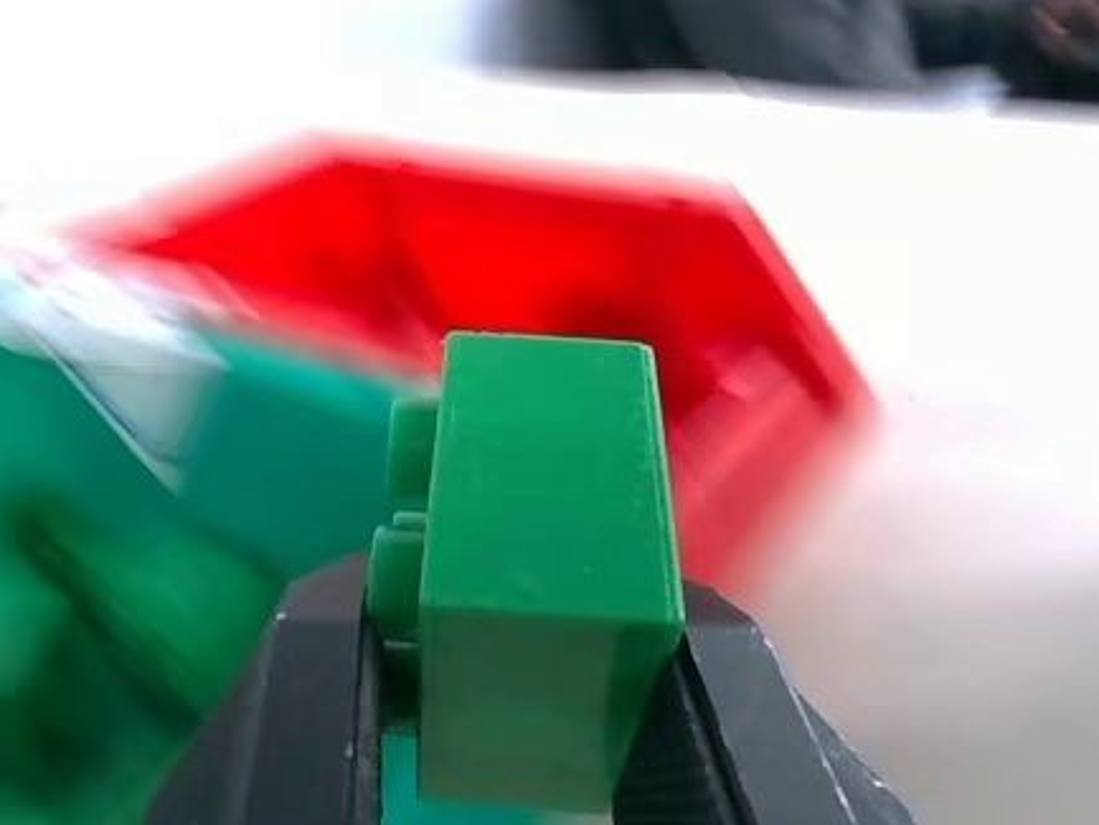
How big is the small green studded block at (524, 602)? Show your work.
True span ≈ 4.3 cm
Opposite edges: (512, 806), (542, 335)
Span in pixels = √((542 - 512)² + (806 - 335)²) = 472 px
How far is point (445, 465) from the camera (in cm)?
8.4
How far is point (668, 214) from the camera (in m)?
0.266
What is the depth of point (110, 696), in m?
0.223
